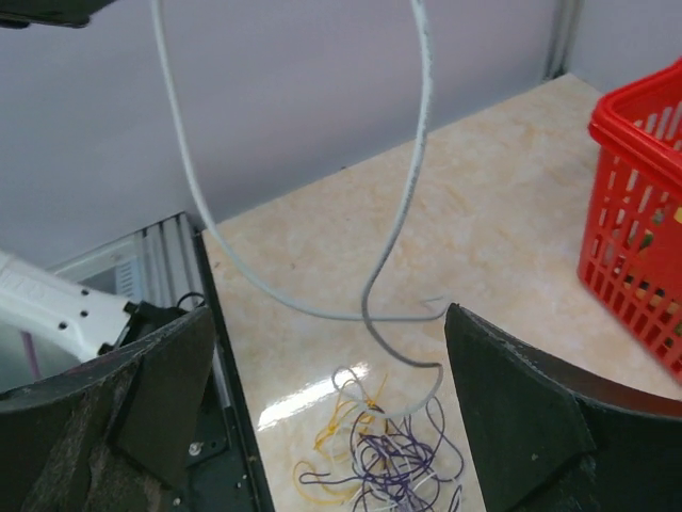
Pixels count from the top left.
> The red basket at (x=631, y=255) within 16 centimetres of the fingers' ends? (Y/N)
N
